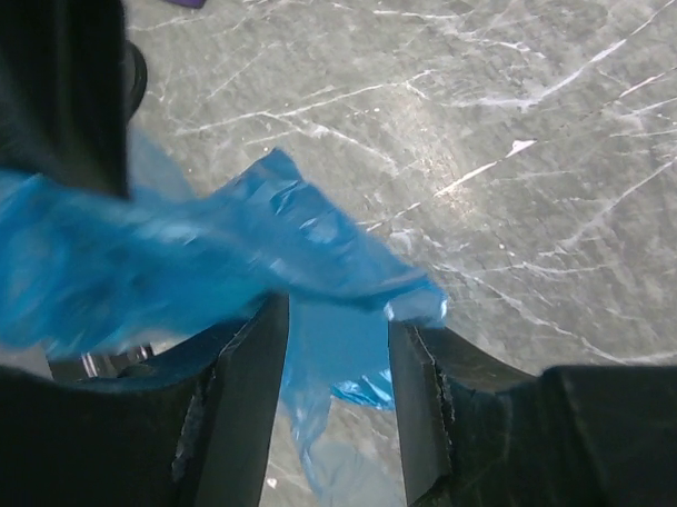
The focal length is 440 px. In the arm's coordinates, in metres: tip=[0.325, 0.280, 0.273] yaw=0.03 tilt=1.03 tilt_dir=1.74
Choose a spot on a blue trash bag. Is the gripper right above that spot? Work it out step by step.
Blue trash bag: at (92, 274)
Where the gripper would land: (335, 292)
Offset right in the image ≈ -0.029 m
Offset up in the image ≈ 0.003 m
Image right, in the arm's axes = (cos(yaw), sin(yaw)) = (cos(0.03), sin(0.03)) = (1.000, 0.030)
Image up, in the arm's axes = (-sin(yaw), cos(yaw)) = (-0.030, 1.000)
Move = offset right · image right + offset up · image up = -0.029 · (1.000, 0.030) + 0.003 · (-0.030, 1.000) = (-0.029, 0.002) m
Goal = tip + move = (0.325, 0.280) + (-0.029, 0.002) = (0.296, 0.282) m
Length of the move = √((-0.029)² + 0.002²) = 0.029 m
Lined up (within 0.02 m)? 0.029 ≥ 0.02, so no
